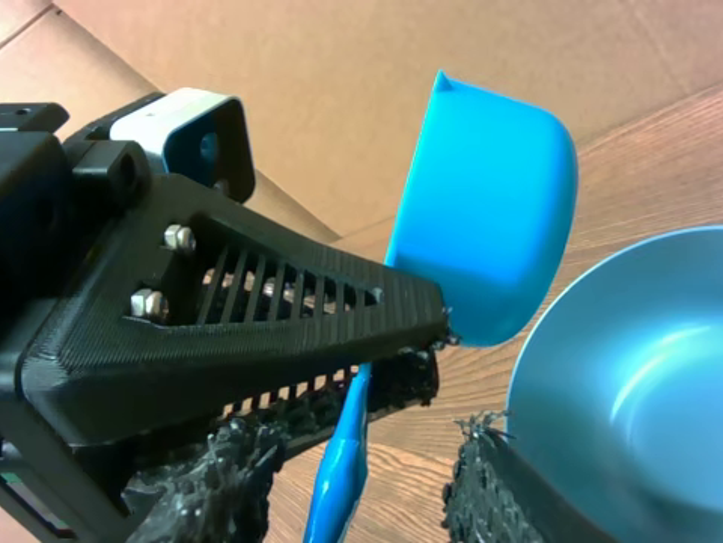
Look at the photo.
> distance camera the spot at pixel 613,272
11 in
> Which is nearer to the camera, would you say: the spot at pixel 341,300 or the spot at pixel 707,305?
the spot at pixel 341,300
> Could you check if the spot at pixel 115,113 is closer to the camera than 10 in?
yes
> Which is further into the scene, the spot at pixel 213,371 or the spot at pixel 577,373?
the spot at pixel 577,373
